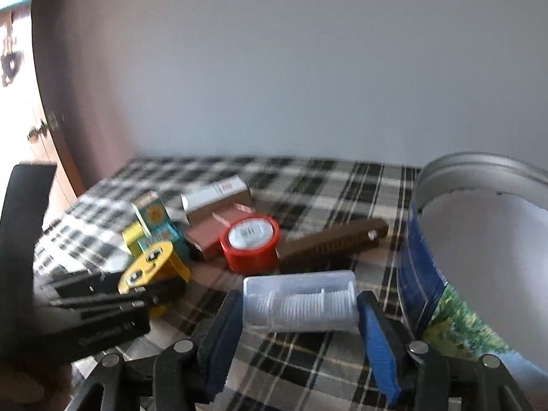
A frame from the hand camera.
Q: Exchanging the brown harmonica at 334,243 with the red roll at 249,249, does the red roll at 249,249 travel toward the image's right or left side?
A: right
Q: Would a left-to-right scan of this photo reach the brown harmonica at 334,243 before the red roll at 249,249?
A: no
